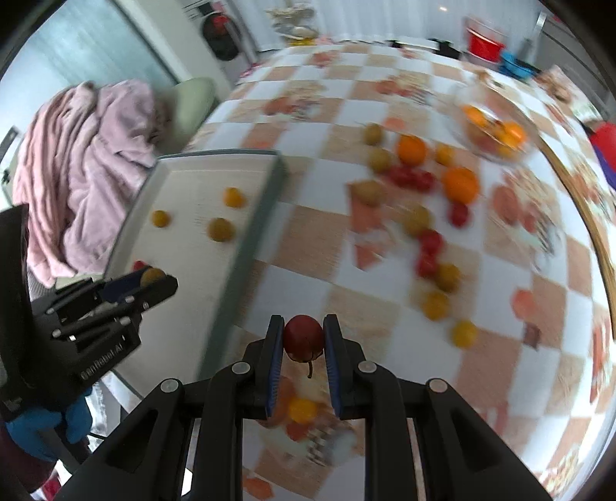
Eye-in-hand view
Prompt: Need to know the nearer one: the spot at (104,312) or the spot at (449,369).
Response: the spot at (104,312)

Prompt: For the spot at (232,294) and the spot at (218,68), which is farther from the camera?
Response: the spot at (218,68)

Prompt: Farther one, the spot at (277,306) or the spot at (352,118)?
Response: the spot at (352,118)

Prompt: Could you estimate how far the spot at (477,404) is from the camera?
Response: ~12.9 centimetres

Prompt: The spot at (449,369) and the spot at (232,294): distance?
Response: ~19.6 centimetres

